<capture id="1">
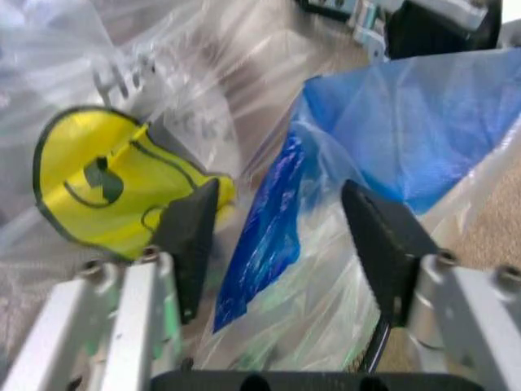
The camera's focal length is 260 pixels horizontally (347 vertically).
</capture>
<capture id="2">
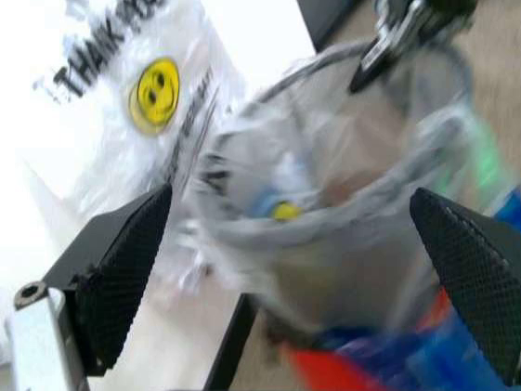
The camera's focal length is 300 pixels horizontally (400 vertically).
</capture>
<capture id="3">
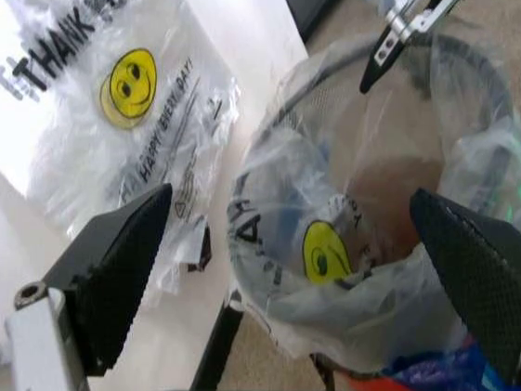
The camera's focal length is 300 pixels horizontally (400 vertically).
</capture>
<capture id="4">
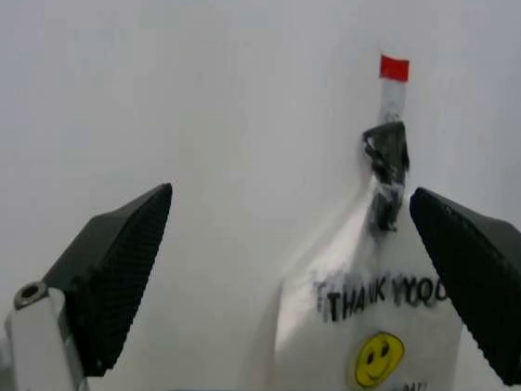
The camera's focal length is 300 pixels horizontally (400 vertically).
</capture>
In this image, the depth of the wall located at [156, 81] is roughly 370 mm.
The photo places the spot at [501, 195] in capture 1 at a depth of 514 mm.
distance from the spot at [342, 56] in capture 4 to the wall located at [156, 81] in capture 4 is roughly 253 mm
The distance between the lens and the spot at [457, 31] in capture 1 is 126 mm.
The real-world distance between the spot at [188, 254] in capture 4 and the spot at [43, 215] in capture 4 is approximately 171 mm.
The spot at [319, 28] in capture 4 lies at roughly 412 mm from the camera.
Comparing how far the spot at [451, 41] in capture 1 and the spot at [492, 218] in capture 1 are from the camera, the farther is the spot at [492, 218] in capture 1.
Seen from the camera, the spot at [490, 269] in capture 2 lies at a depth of 79 mm.
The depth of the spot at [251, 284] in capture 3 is 233 mm.
